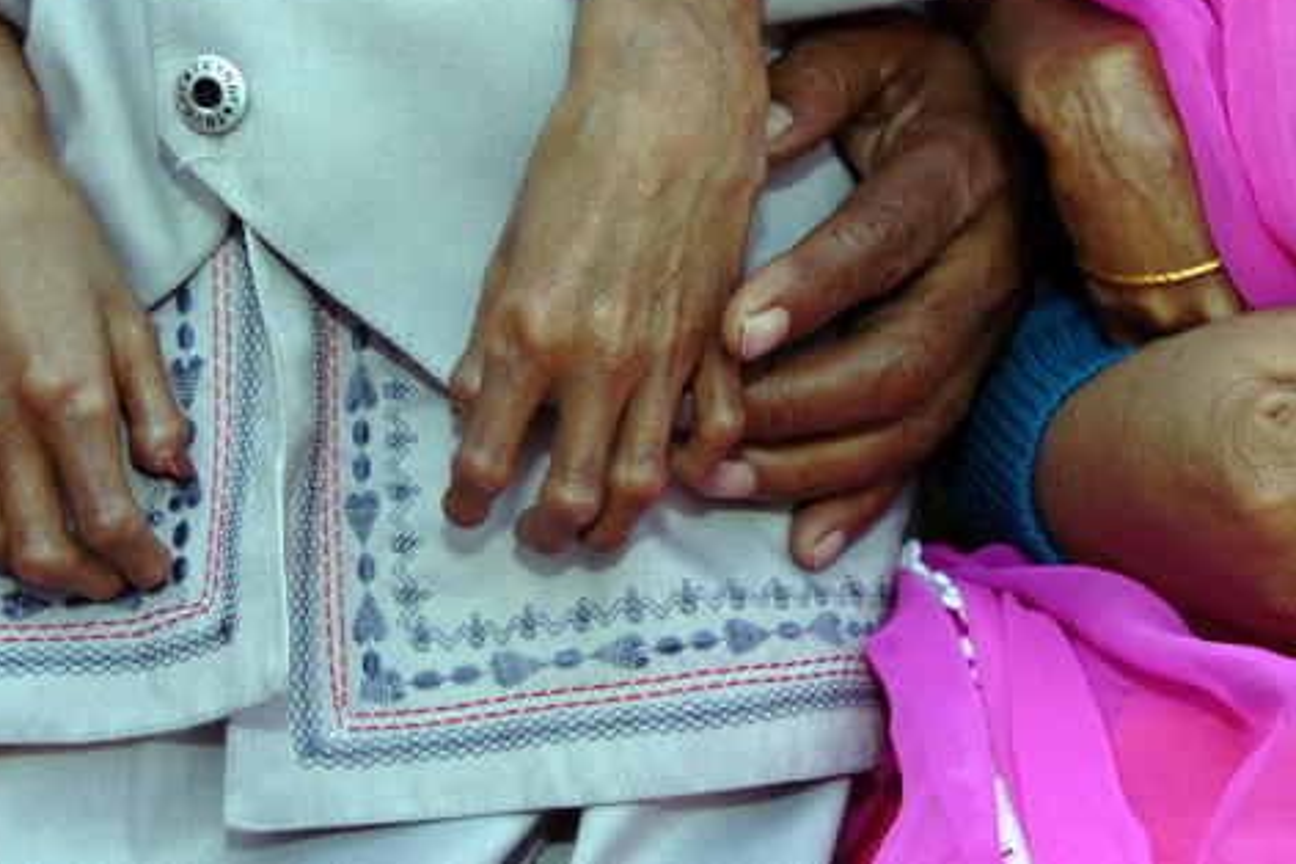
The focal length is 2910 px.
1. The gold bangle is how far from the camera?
973 mm.
